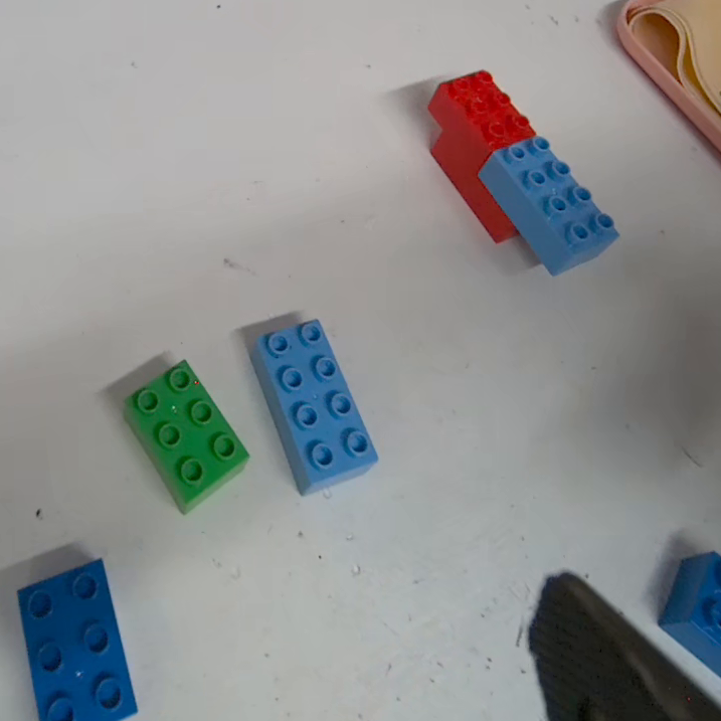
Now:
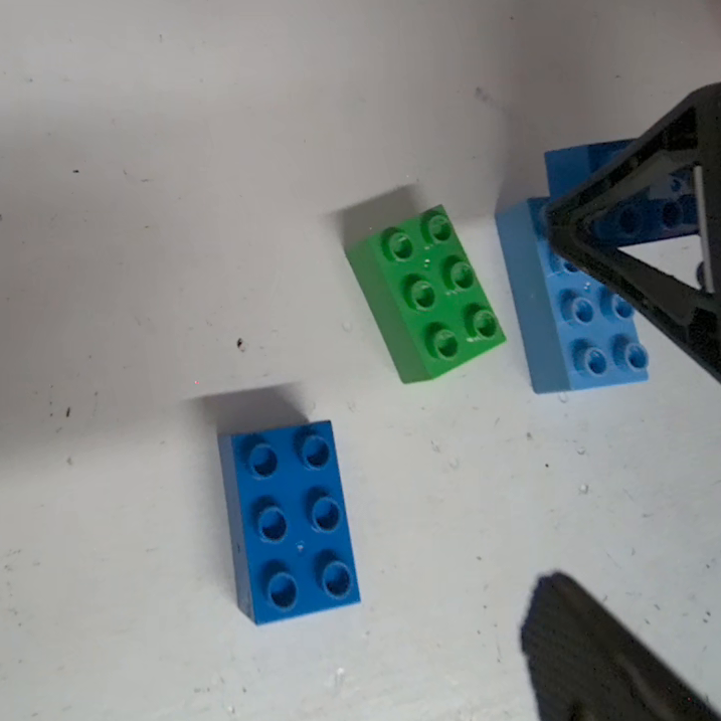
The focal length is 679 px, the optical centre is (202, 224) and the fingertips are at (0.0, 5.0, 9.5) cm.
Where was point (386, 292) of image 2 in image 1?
[148, 441]
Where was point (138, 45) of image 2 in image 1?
out of view
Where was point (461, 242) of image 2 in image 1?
[203, 386]
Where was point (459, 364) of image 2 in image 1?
[214, 485]
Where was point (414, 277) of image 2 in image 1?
[163, 422]
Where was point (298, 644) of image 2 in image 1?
out of view
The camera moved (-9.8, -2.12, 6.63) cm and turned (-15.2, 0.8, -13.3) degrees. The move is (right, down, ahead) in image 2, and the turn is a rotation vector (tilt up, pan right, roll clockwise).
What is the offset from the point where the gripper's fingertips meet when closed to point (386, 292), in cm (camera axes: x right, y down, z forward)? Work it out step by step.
Match in image 1: (148, 441)
Lens distortion: small
Corrected for the turn = (148, 441) rotated by (15.2, -0.8, 13.3) degrees = (115, 237)
Parallax in x = 115 - 386 = -271 px
Pixels from centre = 115 - 202 = -87 px
Depth = (focal length · move right - pixels from centre · move ahead) / parallax = (679 · (-9.8) - (-87) · 6.63) / (-271) = (-6654.2 - (-576.81)) / (-271) = -6077.39 / (-271) = 22.4 cm
Right of the camera = (x - centre x) · depth / focal length = (386 - 202) · 22.4 / 679 = 6.1 cm
Down from the camera = (y - centre y) · depth / focal length = (292 - 224) · 22.4 / 679 = 2.2 cm
Offset = (right, down, depth) - fingertips = (6.1, 2.2, 22.4) - (0.0, 5.0, 9.5) = (6.1, -2.8, 12.9) cm
Would closing now pinch that exact spot? no
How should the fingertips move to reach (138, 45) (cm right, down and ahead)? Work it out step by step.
Match in image 1: out of view, so can't triangulate
Estimated depth ≈ 24.7 cm
Right of the camera ≈ -2.4 cm
Down from the camera ≈ -6.1 cm
Offset = (right, down, depth) - fingertips = (-2.4, -6.1, 24.7) - (0.0, 5.0, 9.5) = (-2.4, -11.1, 15.2) cm
Would closing now pinch that exact spot? no
